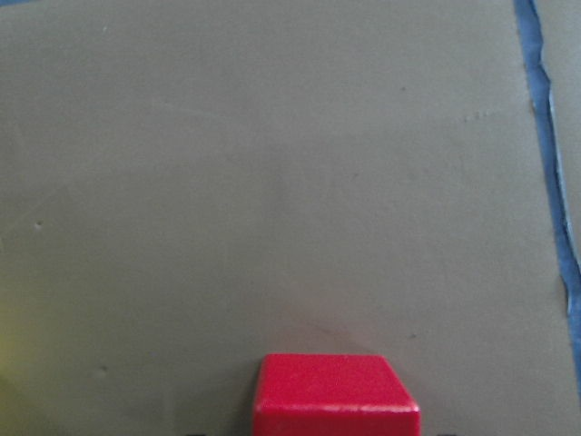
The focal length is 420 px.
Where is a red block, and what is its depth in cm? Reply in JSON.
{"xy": [310, 394], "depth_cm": 13.3}
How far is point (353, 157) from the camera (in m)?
0.172
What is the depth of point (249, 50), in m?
0.172
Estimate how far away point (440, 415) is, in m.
0.171
